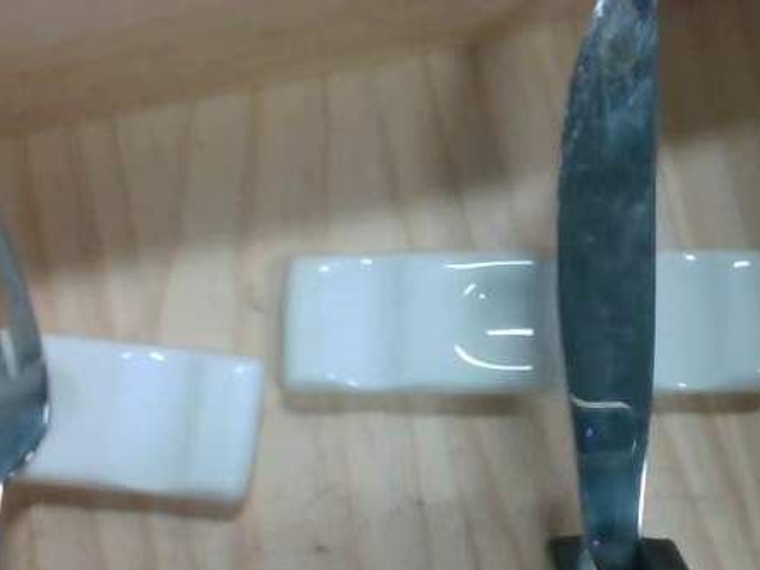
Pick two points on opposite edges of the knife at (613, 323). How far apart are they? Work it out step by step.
Real span: about 1.6 cm
Opposite edges: (561, 323), (655, 324)
Span in the image = sqrt((655 - 561)^2 + (324 - 323)^2) = 94 px
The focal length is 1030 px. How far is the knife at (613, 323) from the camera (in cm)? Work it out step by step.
Distance = focal length * real span / span in the image = 1030 * 1.6 / 94 = 17.5 cm
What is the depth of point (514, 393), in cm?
24.9
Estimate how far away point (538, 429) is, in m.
0.248
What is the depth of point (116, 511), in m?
0.245
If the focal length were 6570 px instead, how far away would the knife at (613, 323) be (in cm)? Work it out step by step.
Distance = focal length * real span / span in the image = 6570 * 1.6 / 94 = 111.8 cm
